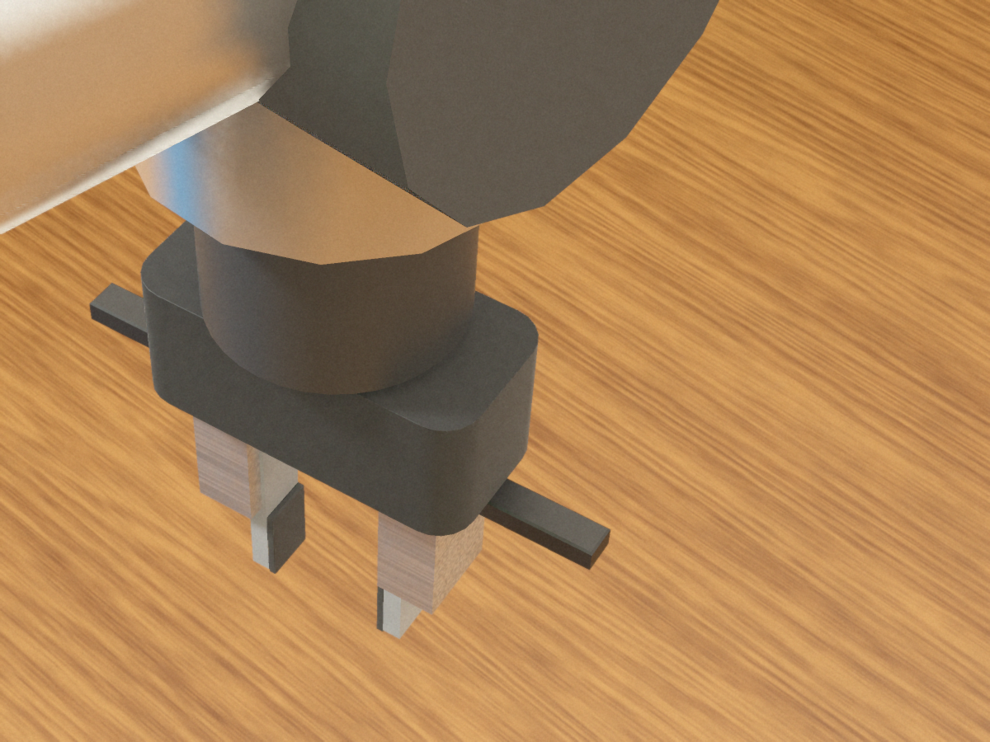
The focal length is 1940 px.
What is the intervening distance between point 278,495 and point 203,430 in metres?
0.03

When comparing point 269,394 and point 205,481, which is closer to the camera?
point 269,394

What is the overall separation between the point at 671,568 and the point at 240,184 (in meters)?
1.36

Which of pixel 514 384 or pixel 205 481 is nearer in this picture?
pixel 514 384

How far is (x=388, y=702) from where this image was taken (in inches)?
61.26

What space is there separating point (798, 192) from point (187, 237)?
64.61 inches

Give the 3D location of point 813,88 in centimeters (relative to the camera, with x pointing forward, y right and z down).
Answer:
(211.7, 34.8, -30.8)

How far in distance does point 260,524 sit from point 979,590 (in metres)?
1.30

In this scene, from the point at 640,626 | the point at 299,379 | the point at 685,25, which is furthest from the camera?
the point at 640,626

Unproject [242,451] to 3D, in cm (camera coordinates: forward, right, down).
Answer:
(43.6, -5.7, 1.8)

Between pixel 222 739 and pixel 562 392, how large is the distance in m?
0.47

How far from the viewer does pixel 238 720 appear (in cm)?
153.7

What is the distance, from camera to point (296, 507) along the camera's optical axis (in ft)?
1.53

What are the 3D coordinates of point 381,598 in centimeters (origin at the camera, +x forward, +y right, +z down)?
(45.4, -2.7, 5.3)

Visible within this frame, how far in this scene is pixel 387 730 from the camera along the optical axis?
1.54 m

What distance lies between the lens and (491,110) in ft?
0.95

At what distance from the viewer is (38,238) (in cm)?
189.3

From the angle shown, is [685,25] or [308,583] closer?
[685,25]

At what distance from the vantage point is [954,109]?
2106 mm

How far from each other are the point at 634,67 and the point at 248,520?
138.3 cm

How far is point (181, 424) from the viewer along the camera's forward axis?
5.716 ft

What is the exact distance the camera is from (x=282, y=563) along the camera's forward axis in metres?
0.47

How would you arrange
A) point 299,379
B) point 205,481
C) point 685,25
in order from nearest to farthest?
point 685,25 < point 299,379 < point 205,481
